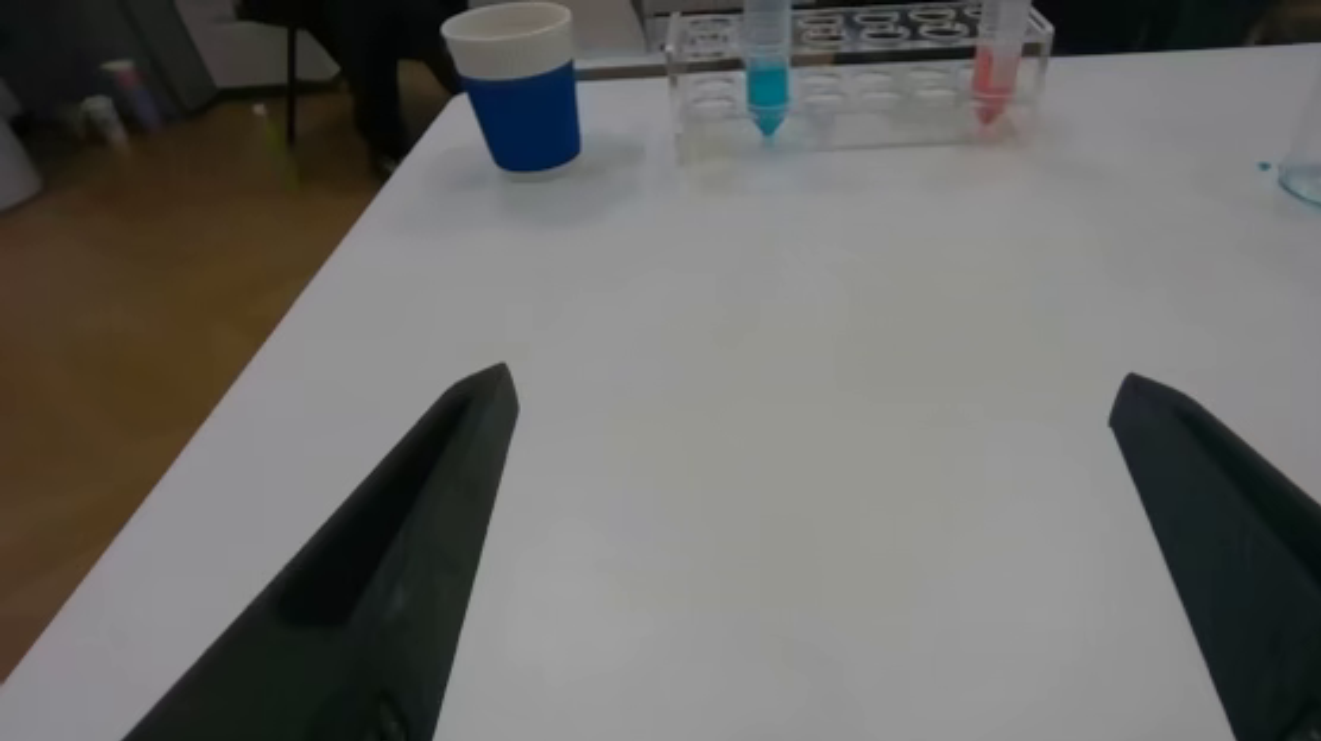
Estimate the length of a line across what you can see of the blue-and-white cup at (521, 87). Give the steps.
True size ~ 6.4 cm
Edges: (466, 92), (573, 84)
Size in the image = sqrt((573 - 466)**2 + (92 - 84)**2) = 107 px
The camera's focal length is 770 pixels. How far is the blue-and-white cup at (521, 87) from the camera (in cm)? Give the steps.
Depth = focal length * true size / size in the image = 770 * 6.4 / 107 = 46.1 cm
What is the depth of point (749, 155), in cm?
51.5
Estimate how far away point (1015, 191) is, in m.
0.47
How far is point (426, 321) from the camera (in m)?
0.39
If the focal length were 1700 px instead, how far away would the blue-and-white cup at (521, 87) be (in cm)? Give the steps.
Depth = focal length * true size / size in the image = 1700 * 6.4 / 107 = 101.7 cm
